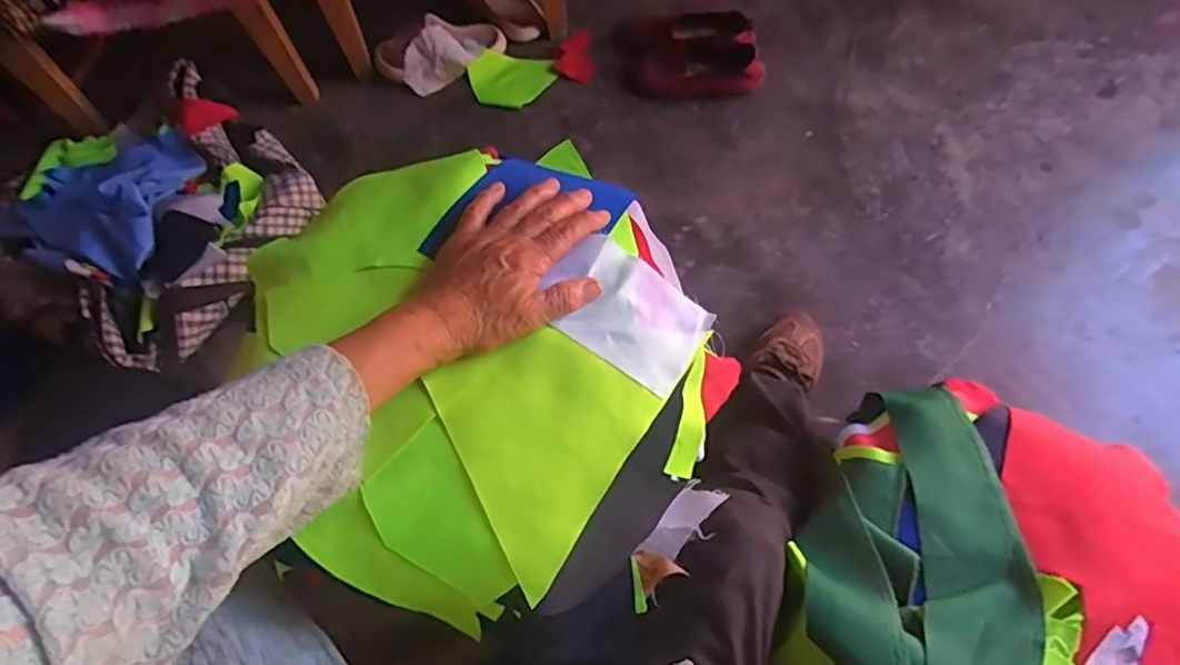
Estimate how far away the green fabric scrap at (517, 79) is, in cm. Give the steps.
Edges: (466, 66), (554, 81)
True size across the view ≈ 15.8 cm
Size in pixels = √((554 - 466)² + (81 - 66)²) = 89 px
Focal length ≈ 650 px
Depth = focal length × true size / size in pixels = 650 × 15.8 / 89 = 115.4 cm
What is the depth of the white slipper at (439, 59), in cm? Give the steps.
Edges: (393, 81), (488, 23)
True size across the view ≈ 19.8 cm
Size in pixels = √((488 - 393)² + (81 - 23)²) = 111 px
Depth = focal length × true size / size in pixels = 650 × 19.8 / 111 = 115.9 cm
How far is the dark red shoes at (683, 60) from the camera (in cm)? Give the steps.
Edges: (628, 72), (764, 64)
True size across the view ≈ 23.5 cm
Size in pixels = √((764 - 628)² + (72 - 64)²) = 136 px
Depth = focal length × true size / size in pixels = 650 × 23.5 / 136 = 112.3 cm
